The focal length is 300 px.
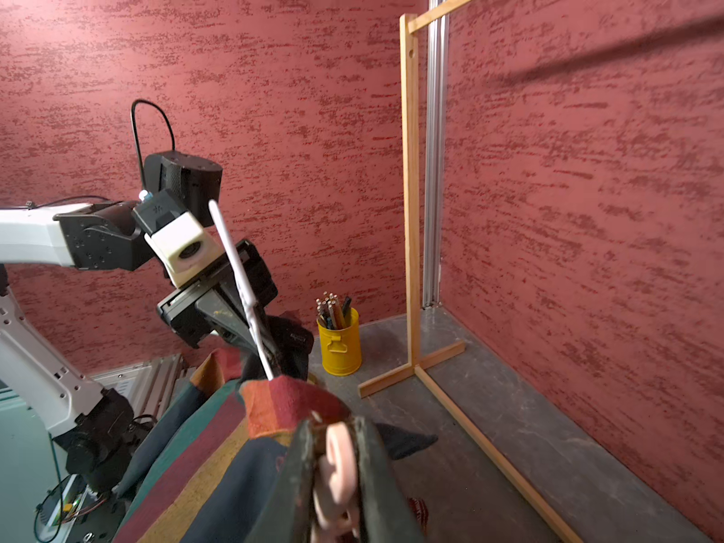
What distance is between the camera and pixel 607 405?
52.3 cm

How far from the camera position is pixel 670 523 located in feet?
1.438

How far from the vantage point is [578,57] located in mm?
450

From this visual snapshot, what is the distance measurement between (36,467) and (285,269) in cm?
58.6

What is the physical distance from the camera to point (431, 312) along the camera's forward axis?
88.4 cm

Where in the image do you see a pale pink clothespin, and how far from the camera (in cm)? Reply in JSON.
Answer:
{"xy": [340, 460], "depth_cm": 7.3}

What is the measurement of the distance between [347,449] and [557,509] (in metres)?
0.530

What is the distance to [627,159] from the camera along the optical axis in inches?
16.68

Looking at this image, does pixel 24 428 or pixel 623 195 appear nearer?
pixel 623 195

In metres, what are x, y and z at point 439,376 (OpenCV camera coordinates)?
(0.160, 0.207, 0.672)

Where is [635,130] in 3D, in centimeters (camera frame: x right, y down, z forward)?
(33.4, -16.3, 40.9)

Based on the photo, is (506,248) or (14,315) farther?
(506,248)

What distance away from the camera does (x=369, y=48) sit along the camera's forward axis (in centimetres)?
66.7

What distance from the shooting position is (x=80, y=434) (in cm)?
39.0

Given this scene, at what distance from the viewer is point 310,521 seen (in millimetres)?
57

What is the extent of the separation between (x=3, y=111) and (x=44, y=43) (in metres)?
0.139

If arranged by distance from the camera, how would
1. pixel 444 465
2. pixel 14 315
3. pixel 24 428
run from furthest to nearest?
pixel 24 428 → pixel 444 465 → pixel 14 315

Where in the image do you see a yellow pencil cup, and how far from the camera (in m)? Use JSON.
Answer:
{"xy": [340, 338], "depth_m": 0.634}

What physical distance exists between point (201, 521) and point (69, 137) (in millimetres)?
695
